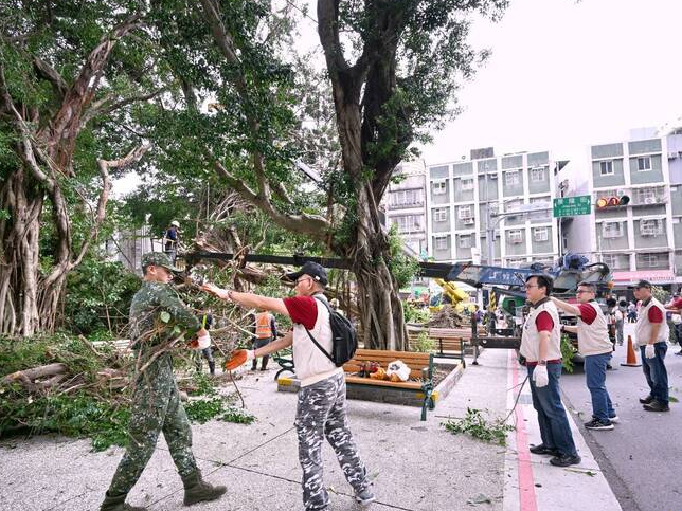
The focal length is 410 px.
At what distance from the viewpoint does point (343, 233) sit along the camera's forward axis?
7.93m

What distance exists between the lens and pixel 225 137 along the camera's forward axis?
7.05m

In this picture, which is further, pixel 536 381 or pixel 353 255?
pixel 353 255

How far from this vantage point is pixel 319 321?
2996 millimetres

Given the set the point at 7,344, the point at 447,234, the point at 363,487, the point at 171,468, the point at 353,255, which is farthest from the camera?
the point at 447,234

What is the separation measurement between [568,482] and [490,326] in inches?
357

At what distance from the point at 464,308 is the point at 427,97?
10463 mm

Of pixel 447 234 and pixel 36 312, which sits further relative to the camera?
pixel 447 234

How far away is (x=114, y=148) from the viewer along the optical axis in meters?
14.2

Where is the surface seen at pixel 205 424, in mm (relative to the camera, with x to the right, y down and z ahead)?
(-1729, 2176, 5243)

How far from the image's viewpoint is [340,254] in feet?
27.7

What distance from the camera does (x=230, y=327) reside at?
453 centimetres

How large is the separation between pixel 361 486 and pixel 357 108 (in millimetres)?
6809

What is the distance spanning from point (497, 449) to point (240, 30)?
6727 mm

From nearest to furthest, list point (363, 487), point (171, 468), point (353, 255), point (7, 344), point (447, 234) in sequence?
point (363, 487), point (171, 468), point (7, 344), point (353, 255), point (447, 234)

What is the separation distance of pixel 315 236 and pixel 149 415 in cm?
581

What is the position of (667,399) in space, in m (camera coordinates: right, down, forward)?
(4.66, 2.06, 5.78)

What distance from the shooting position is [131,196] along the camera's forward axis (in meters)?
18.2

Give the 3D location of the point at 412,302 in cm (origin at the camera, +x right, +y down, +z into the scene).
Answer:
(343, 224, 1963)

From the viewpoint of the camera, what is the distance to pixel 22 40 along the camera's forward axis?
9.04 metres

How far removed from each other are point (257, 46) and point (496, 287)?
840 cm

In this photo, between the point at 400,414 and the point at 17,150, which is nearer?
the point at 400,414

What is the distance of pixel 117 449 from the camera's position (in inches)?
173
